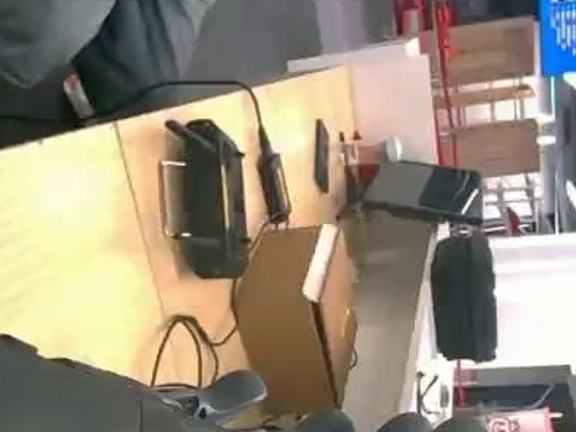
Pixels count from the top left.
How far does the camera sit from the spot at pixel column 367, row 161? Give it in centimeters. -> 190.6
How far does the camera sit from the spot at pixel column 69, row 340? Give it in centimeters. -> 55.8
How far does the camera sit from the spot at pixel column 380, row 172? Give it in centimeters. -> 185.1
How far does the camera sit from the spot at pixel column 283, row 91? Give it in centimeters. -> 120.6
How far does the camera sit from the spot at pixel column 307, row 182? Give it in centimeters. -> 134.5
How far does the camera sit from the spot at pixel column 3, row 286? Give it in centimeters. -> 49.5
